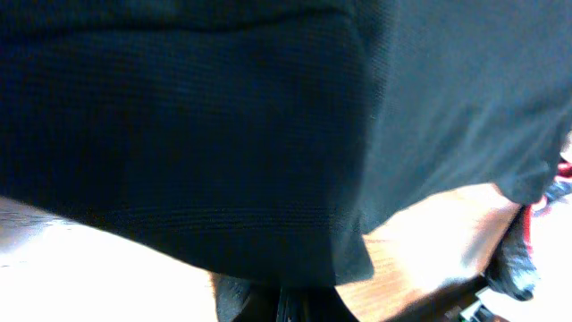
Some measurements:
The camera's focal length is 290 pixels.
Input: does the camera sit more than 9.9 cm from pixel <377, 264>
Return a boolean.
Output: True
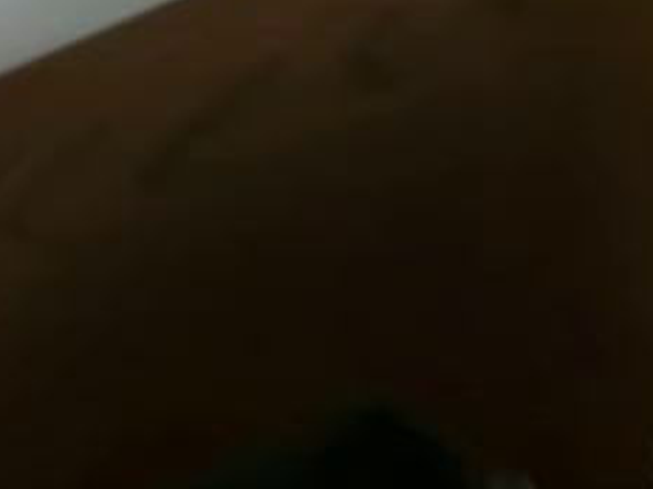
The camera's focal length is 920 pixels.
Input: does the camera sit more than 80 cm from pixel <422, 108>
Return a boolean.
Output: False
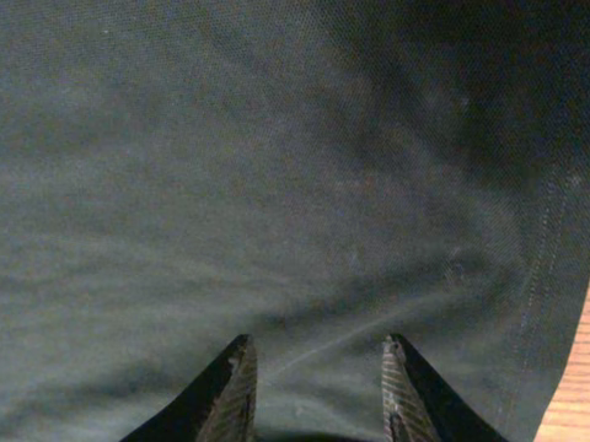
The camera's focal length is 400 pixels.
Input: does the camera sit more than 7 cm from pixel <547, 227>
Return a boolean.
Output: True
